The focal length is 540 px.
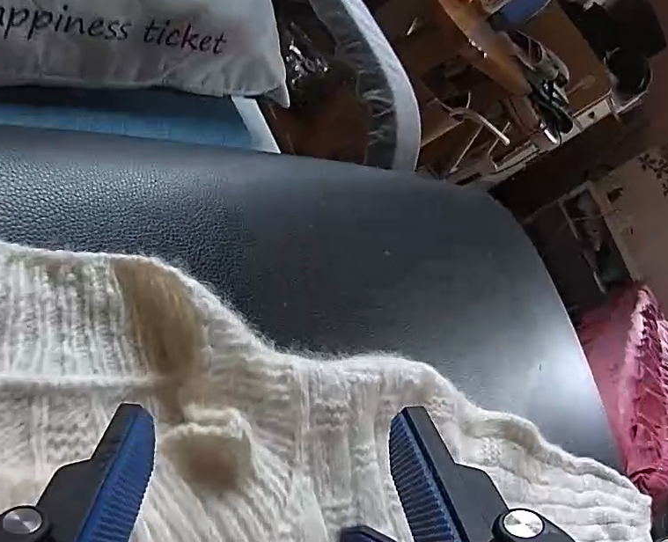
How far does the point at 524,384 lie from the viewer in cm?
40.6

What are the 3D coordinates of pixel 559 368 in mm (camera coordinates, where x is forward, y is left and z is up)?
(500, -226, -95)

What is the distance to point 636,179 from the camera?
8.074 ft

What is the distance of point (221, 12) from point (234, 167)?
335 millimetres

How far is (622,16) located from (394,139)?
86.73 inches

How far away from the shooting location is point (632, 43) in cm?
205.2

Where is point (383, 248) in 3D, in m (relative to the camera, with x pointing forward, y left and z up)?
(0.325, -0.030, 0.013)

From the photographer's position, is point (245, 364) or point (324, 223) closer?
point (245, 364)

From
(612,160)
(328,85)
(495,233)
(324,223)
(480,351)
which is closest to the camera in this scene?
(324,223)

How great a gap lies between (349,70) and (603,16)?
2.168 metres

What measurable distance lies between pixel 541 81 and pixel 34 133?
1.653m

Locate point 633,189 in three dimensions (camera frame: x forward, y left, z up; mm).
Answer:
(2469, -1559, 411)

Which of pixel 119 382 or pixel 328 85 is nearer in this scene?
pixel 119 382

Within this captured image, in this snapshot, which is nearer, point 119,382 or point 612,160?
point 119,382

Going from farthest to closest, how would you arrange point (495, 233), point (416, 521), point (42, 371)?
point (495, 233) → point (42, 371) → point (416, 521)

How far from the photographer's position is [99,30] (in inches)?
16.07

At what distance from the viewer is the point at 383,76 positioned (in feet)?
1.724

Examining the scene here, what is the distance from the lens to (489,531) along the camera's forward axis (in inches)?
3.11

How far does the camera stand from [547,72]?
5.057 ft

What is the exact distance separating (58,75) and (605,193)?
8.768ft

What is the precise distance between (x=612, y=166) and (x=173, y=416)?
2.908 m

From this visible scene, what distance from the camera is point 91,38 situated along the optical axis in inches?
15.98

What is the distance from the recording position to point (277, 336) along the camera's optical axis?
223mm
